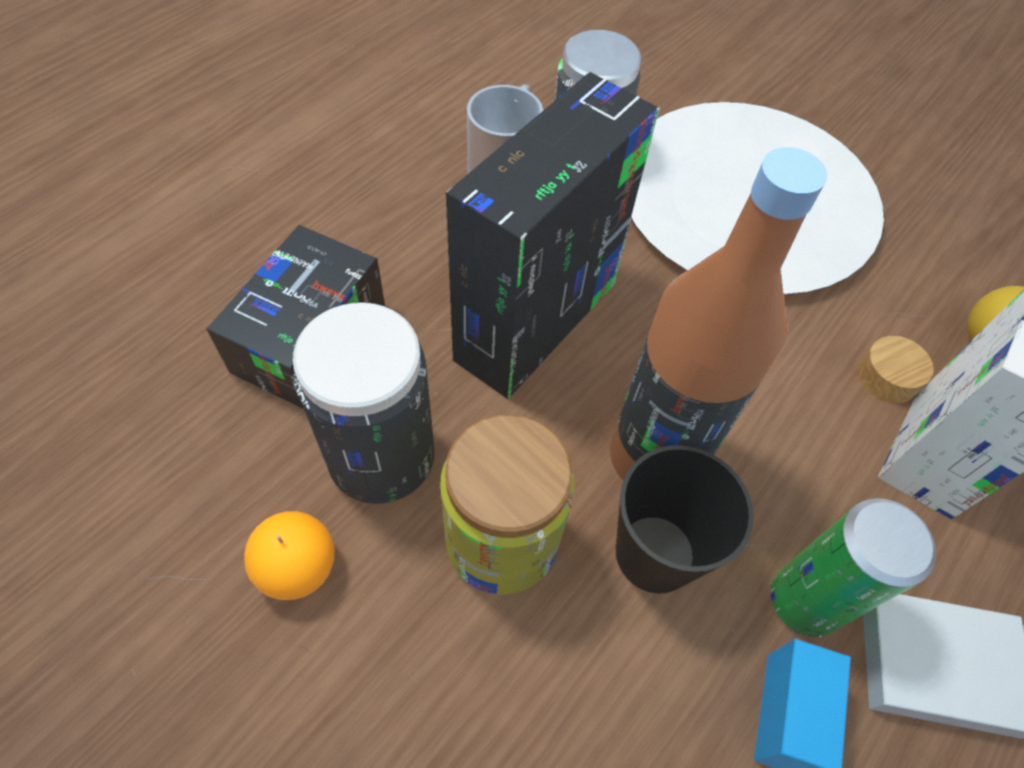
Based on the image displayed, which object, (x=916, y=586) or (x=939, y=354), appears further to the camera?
(x=939, y=354)

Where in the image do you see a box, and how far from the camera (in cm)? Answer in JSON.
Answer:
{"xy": [946, 664], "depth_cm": 50.5}

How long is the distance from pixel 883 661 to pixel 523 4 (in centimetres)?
79.8

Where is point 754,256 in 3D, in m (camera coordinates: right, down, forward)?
(0.122, -0.064, 0.376)

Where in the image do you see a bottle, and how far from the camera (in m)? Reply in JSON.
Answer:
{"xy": [719, 322], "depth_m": 0.408}

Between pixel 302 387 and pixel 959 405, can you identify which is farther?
pixel 959 405

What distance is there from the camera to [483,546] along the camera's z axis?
1.482 feet

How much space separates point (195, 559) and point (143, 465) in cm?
9.2

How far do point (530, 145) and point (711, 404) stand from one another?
0.206m

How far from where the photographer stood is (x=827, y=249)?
2.332ft

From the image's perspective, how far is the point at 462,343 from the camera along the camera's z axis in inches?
23.74

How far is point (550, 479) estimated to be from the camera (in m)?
0.447

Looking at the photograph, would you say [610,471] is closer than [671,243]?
Yes

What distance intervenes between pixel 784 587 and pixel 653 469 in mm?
124

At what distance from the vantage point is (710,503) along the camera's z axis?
522 millimetres

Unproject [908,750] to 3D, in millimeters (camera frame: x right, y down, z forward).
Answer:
(264, 244, 498)

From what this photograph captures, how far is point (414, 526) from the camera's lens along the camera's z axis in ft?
1.843

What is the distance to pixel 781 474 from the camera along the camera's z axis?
0.598m

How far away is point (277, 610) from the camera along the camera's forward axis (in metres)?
0.526
